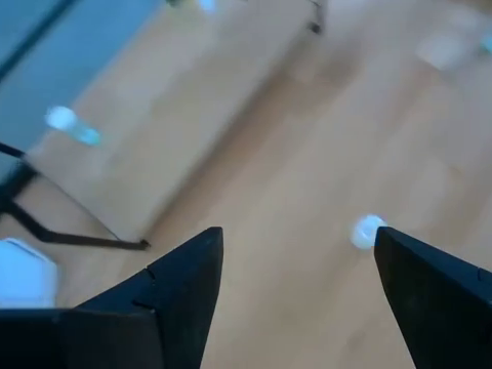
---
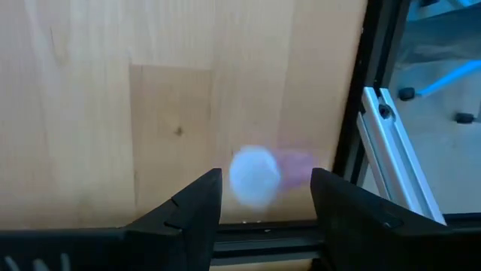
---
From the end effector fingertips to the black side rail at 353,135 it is ten centimetres.
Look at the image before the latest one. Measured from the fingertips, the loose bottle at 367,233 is twenty-seven centimetres away.
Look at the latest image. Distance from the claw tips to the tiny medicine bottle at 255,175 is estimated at seven centimetres.
